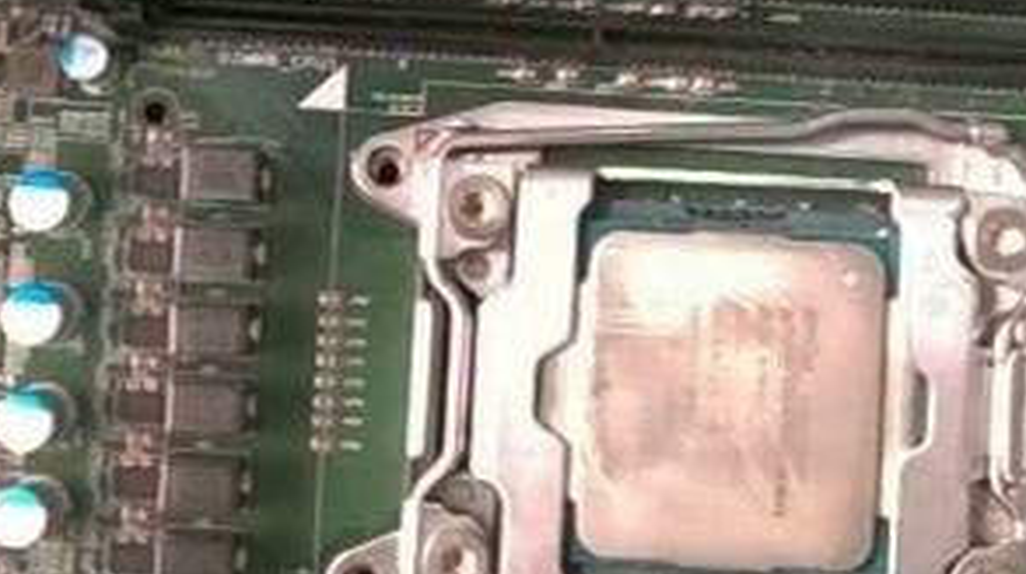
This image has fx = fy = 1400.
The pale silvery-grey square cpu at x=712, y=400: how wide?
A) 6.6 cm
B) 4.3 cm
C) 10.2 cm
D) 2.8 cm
B) 4.3 cm
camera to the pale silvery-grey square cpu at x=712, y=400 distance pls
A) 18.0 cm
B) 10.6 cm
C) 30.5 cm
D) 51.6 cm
A) 18.0 cm
